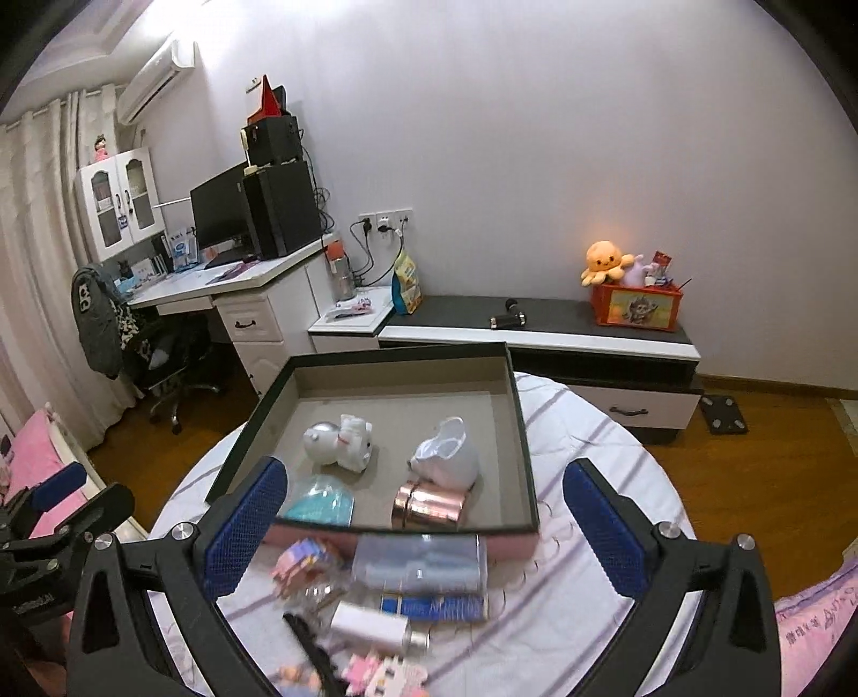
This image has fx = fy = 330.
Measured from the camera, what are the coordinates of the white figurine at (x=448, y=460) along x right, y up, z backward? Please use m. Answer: (0.020, -0.073, -0.252)
